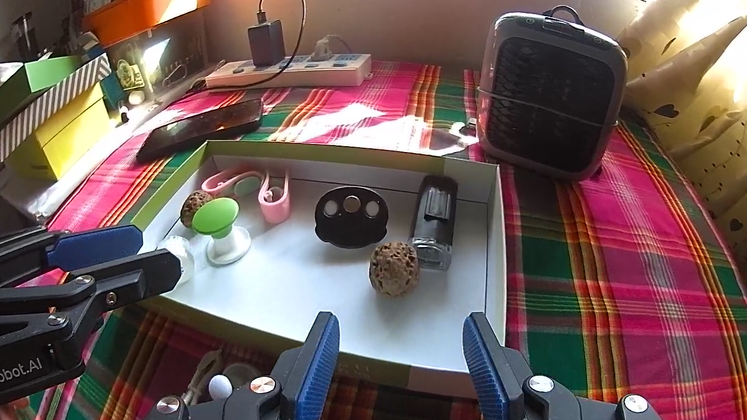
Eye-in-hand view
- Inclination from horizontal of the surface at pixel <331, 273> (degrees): 1 deg
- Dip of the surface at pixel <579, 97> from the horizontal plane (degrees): 83 deg
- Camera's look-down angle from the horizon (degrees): 42 deg
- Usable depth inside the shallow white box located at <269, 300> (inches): 1.3 in
